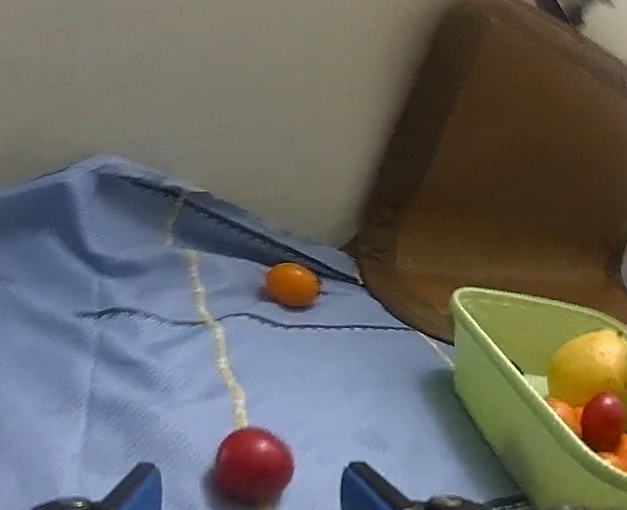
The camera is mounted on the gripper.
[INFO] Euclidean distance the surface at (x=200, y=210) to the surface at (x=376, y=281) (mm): 147
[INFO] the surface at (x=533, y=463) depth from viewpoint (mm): 234
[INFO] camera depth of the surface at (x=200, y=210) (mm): 408
